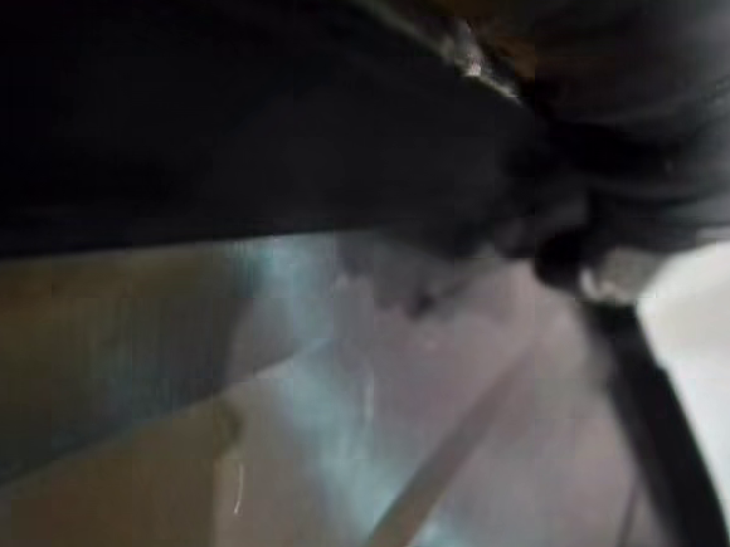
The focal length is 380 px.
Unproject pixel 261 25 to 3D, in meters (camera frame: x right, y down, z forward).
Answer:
(-0.008, -0.020, 0.033)

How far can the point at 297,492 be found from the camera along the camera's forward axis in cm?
6.0

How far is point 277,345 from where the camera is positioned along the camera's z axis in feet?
0.208

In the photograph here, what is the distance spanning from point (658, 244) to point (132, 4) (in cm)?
8.4

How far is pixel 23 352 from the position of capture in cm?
4.2

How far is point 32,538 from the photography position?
39 millimetres

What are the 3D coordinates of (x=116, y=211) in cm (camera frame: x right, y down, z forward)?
(-2.8, -0.7, 4.5)

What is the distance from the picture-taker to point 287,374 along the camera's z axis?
0.064 metres

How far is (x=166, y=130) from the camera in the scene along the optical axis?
38mm

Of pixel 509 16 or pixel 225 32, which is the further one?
pixel 509 16

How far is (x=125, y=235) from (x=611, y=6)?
0.066m

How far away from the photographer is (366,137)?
0.050 meters

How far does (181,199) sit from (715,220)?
8.2 cm

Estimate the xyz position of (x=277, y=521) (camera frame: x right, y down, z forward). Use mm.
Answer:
(-13, 37, 56)

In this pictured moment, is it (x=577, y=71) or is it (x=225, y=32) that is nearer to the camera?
(x=225, y=32)

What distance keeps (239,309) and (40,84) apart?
0.036 metres

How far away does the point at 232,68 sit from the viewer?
1.38 inches

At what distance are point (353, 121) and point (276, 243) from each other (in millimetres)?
28

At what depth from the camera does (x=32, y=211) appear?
40mm
